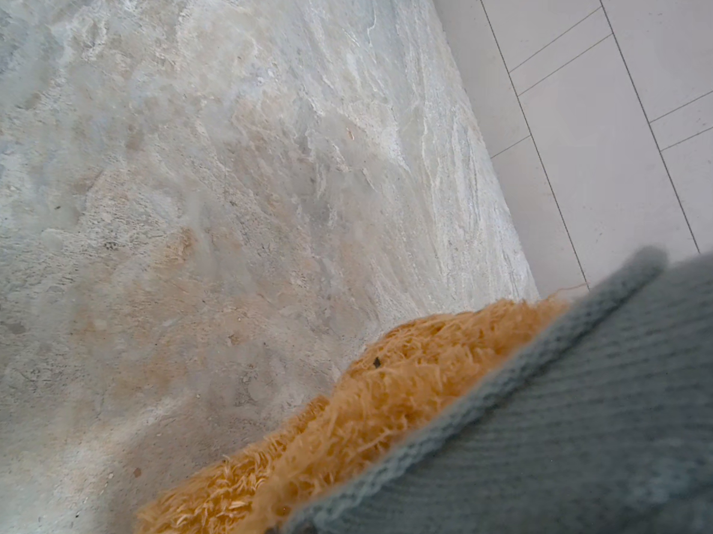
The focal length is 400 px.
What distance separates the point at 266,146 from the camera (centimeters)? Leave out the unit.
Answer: 30.9
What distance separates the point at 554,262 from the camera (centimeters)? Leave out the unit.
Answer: 70.3
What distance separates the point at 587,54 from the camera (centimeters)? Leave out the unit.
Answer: 66.0
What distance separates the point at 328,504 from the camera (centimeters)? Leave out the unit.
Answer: 8.7
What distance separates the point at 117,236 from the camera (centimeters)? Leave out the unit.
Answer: 19.9
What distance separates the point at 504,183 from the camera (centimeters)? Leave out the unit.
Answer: 73.1
